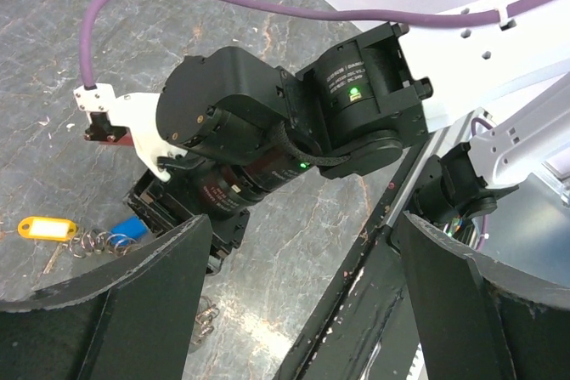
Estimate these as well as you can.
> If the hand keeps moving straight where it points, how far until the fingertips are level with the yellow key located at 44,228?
10.8 centimeters
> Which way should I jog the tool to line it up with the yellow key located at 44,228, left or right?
left
